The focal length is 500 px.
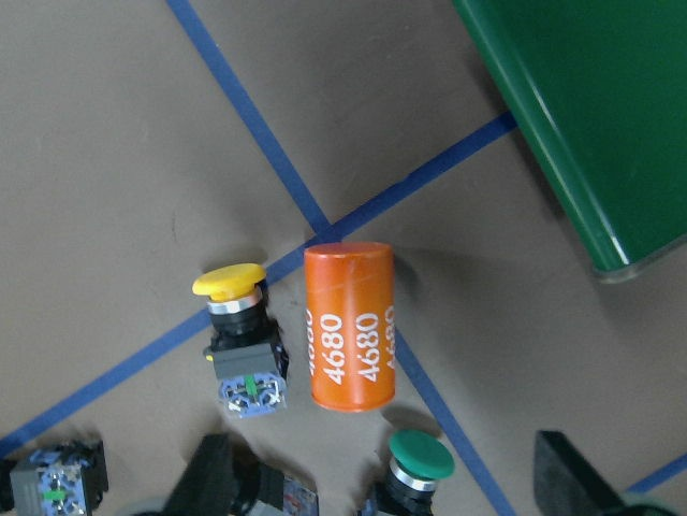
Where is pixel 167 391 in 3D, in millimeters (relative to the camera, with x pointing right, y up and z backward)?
(-106, -79, -293)

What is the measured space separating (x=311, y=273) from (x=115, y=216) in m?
0.118

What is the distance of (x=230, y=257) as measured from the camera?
0.282 m

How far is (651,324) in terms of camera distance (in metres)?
0.296

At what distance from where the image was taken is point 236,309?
0.256 meters

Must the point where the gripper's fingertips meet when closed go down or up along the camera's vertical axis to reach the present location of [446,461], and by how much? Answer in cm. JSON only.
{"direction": "down", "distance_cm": 5.7}

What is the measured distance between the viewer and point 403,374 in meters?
0.297

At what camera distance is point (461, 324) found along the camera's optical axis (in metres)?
0.292

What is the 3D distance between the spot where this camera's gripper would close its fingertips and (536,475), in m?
0.046

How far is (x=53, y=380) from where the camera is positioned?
0.289 m

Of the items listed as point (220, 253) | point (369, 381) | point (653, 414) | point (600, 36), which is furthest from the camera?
point (653, 414)

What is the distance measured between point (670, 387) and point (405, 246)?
0.187 metres

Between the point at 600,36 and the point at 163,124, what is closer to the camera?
the point at 600,36

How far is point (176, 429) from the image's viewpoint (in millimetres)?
297

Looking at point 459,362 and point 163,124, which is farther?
point 459,362

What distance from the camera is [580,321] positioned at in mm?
294

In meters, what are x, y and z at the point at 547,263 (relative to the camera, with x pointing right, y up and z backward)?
(0.116, -0.004, -0.288)

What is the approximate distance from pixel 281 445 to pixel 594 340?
0.198m

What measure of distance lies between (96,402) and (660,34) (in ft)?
1.116

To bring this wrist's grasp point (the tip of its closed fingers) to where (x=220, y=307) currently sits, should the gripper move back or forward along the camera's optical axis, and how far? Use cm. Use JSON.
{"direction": "forward", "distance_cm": 9.5}

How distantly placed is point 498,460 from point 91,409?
0.812 feet

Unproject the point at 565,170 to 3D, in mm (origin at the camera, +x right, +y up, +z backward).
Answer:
(92, 37, -211)

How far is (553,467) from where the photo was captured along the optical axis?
0.133 meters

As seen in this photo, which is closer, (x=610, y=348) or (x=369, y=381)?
(x=369, y=381)

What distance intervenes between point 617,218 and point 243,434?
0.234m

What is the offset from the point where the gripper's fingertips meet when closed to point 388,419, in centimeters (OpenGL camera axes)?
(1.2, -4.0, -14.1)

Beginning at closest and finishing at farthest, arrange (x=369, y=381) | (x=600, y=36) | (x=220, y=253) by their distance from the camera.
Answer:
1. (x=600, y=36)
2. (x=369, y=381)
3. (x=220, y=253)
